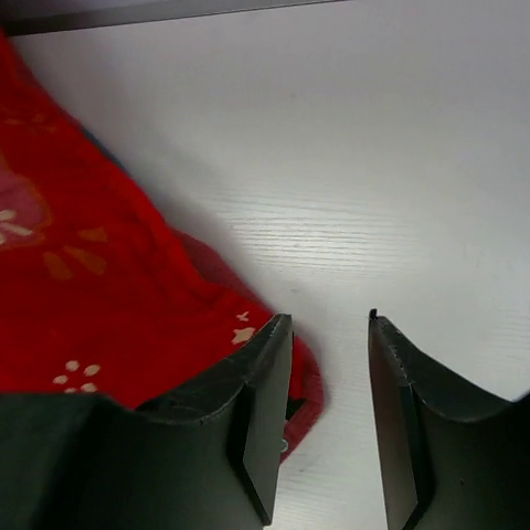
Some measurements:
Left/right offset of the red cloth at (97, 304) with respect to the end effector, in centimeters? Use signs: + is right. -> -15.0
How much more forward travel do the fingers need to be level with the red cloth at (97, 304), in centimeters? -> 8.1
